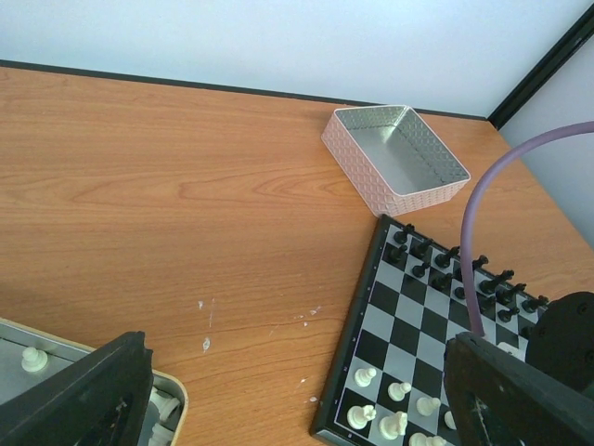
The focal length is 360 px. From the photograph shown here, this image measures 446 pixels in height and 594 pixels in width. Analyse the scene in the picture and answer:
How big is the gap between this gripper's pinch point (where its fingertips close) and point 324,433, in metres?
0.248

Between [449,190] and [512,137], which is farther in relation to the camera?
[512,137]

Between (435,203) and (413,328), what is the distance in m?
0.233

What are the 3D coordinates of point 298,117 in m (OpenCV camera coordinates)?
(0.007, -0.170, 0.579)

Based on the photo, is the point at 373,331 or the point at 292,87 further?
the point at 292,87

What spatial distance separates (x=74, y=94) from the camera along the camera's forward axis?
45.4 cm

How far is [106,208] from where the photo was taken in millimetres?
374

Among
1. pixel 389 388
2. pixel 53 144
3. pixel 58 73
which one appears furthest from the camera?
pixel 58 73

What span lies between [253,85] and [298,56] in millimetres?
89

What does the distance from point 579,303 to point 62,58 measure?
624mm

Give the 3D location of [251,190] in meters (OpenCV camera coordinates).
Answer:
(-0.054, -0.042, 0.454)

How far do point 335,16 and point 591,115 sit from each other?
542mm

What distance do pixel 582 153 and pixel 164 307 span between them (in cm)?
81.3

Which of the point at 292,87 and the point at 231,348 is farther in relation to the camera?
the point at 292,87

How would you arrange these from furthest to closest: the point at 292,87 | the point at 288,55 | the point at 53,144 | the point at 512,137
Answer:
the point at 512,137
the point at 292,87
the point at 288,55
the point at 53,144

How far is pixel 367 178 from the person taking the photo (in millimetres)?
496

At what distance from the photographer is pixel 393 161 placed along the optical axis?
1.928ft

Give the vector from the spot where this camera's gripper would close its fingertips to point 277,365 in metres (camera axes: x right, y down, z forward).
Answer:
(-0.017, 0.096, 0.241)

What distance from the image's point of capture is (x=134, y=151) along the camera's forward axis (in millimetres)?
429

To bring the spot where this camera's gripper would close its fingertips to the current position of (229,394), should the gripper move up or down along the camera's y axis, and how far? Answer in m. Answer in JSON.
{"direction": "down", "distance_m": 0.110}

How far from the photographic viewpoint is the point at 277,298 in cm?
37.7

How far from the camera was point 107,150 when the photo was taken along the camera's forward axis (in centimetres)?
41.8

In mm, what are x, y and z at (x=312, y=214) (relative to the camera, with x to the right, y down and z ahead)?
(23, -13, 464)

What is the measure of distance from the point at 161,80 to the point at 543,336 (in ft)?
1.840

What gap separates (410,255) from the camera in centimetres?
45.4

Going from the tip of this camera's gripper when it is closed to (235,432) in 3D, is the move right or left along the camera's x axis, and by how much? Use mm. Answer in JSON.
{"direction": "left", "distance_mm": 49}

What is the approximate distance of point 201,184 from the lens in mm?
433
